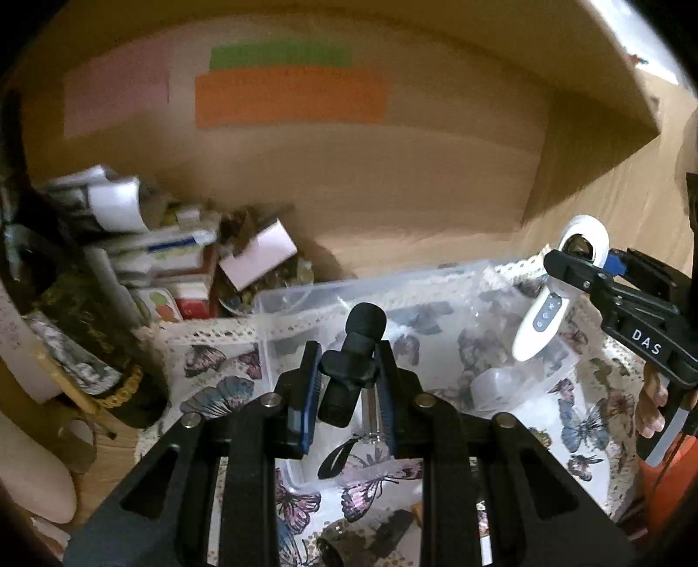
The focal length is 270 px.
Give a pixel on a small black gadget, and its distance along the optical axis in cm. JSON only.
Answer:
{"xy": [354, 362], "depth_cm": 10.9}

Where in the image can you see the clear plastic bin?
(305, 293)

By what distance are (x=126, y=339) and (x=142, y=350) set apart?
3.0cm

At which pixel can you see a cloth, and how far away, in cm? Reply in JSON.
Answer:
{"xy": [217, 384], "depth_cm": 21.0}

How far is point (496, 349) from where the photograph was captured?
279 millimetres

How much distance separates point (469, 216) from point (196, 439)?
44.2 cm

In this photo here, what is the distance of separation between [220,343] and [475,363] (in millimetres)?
265

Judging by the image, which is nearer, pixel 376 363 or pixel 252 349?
pixel 376 363

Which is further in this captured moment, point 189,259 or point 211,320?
point 211,320

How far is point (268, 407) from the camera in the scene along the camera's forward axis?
74mm

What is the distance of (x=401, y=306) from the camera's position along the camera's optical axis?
1.064 feet

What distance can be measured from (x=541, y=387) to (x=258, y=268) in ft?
0.896

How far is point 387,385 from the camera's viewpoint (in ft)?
0.289

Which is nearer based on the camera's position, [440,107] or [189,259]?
[189,259]

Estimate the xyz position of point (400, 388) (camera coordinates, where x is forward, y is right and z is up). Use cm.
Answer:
(8.6, 1.8, -3.7)

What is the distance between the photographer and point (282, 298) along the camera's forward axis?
9.07 inches

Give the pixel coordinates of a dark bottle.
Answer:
(87, 331)

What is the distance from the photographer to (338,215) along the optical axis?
0.329 meters

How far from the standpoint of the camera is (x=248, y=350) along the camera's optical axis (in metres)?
0.242

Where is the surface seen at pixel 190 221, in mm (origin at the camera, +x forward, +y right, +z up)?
(208, -144, 54)

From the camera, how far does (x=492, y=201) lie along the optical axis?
1.284 ft
